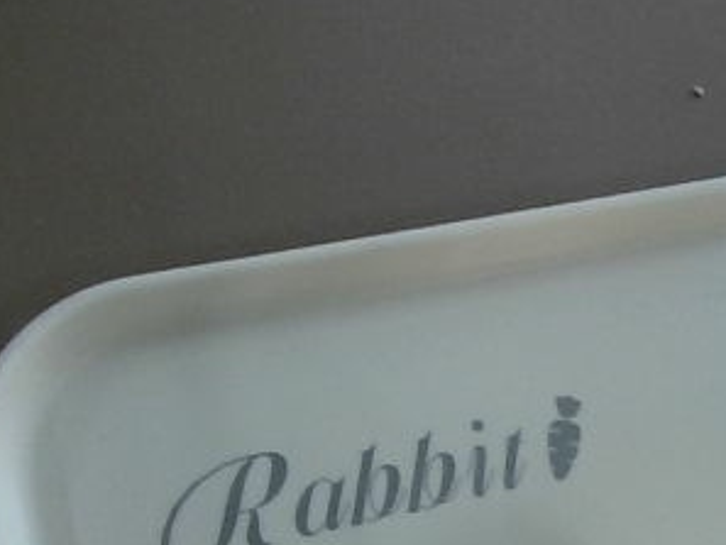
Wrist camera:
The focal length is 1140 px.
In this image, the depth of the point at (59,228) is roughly 229 mm.
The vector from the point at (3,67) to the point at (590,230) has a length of 122 mm.
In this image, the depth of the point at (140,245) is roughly 230 mm.
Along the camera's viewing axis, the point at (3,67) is 235 mm out.
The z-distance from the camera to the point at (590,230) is 239 mm.
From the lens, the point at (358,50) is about 246 mm away.
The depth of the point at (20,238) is 227 mm.
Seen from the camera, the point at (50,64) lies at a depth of 237 mm.
